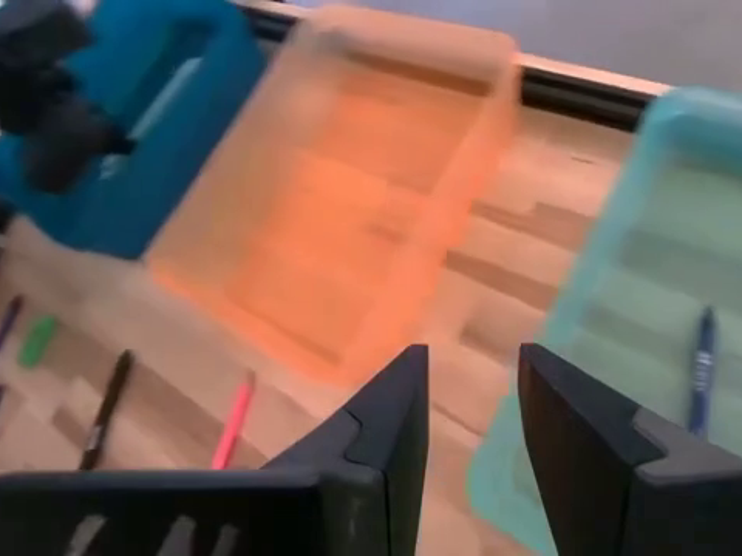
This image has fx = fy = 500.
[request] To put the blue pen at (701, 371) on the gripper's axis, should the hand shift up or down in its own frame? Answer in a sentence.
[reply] To aim directly at the blue pen at (701, 371), the end effector must shift, in its own frame, down.
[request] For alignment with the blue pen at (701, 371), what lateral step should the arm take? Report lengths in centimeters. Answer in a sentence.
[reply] Seen from the wrist camera, the blue pen at (701, 371) is offset from the fingertips by 14.2 cm right.
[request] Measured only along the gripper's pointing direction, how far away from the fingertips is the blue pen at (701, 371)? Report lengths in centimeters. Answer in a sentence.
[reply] Measured along the approach axis, the fingertips are short of the blue pen at (701, 371) by 15.1 cm.
